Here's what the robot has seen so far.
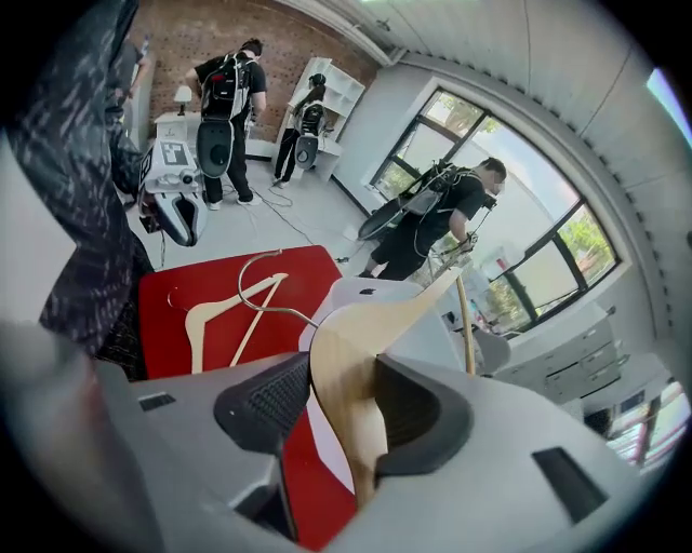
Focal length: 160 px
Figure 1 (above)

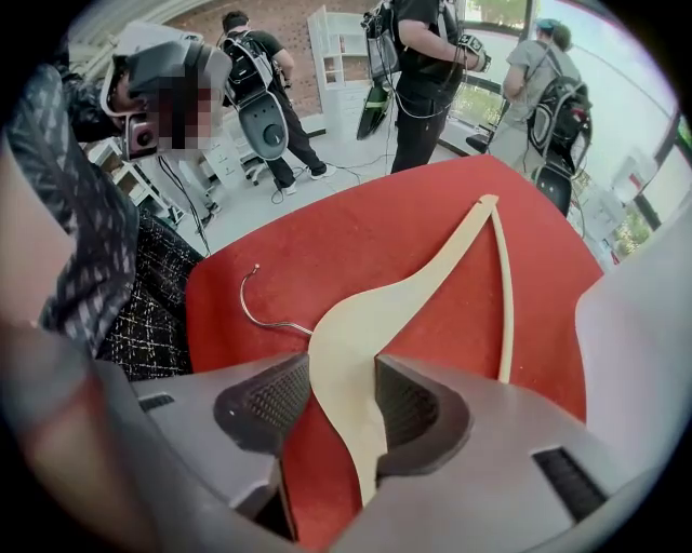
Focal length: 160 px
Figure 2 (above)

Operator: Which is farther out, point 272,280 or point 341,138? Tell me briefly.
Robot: Of the pair point 272,280 and point 341,138, the one farther out is point 341,138.
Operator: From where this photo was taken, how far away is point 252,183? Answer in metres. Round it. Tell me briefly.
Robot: Point 252,183 lies at roughly 1.8 metres from the camera.
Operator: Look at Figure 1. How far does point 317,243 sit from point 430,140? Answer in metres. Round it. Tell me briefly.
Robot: In the real scene, point 430,140 and point 317,243 are separated by 2.5 metres, point to point.
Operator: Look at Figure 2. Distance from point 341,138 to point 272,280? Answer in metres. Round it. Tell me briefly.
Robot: From point 272,280 to point 341,138 it is 2.8 metres.
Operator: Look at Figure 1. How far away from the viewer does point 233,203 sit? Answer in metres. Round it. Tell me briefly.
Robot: Looking through the camera, point 233,203 is about 1.6 metres away.
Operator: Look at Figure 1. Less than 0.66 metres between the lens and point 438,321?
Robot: yes
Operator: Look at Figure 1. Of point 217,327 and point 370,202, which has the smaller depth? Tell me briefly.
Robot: Of point 217,327 and point 370,202, the shallower in depth is point 217,327.
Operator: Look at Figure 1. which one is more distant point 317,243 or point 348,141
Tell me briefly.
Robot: Checking point 317,243 against point 348,141, the farther from the camera turns out to be point 348,141.
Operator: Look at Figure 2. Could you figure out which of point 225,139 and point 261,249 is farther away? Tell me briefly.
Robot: Between point 225,139 and point 261,249, the object deeper in the scene is point 225,139.
